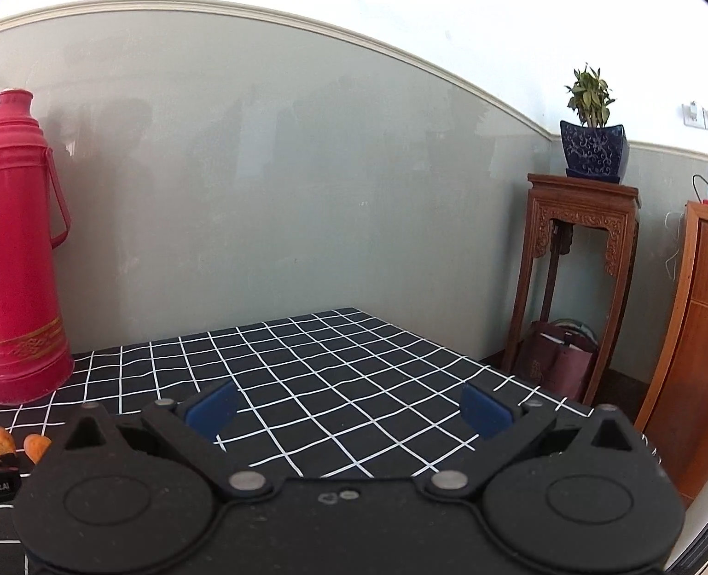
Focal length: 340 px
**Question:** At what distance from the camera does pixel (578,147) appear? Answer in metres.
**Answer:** 0.696 m.

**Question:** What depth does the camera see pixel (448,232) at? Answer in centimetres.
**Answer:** 78.8 cm.

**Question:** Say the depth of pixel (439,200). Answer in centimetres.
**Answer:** 75.1 cm.

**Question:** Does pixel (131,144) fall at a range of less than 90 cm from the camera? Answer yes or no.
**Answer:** Yes.

